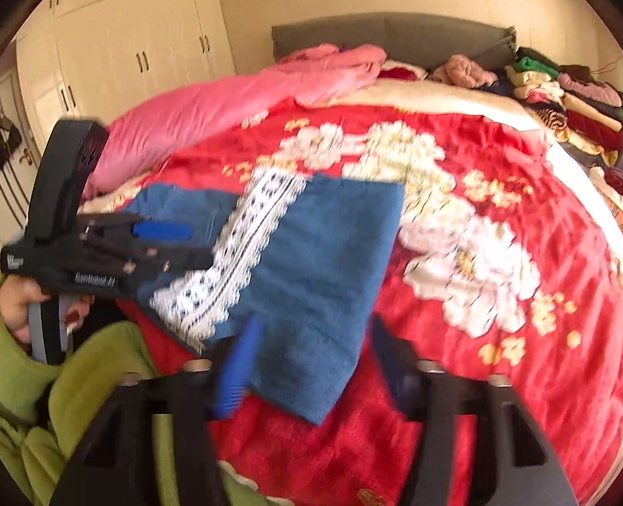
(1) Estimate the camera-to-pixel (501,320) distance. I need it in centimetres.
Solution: 14.7 cm, roughly.
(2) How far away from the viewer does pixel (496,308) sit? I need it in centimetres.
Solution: Estimated at 15.5 cm.
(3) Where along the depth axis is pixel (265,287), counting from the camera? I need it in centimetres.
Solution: 19.8 cm, roughly.
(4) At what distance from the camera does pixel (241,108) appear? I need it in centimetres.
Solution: It's 61.6 cm away.
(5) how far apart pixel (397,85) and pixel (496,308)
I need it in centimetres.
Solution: I get 133.0 cm.
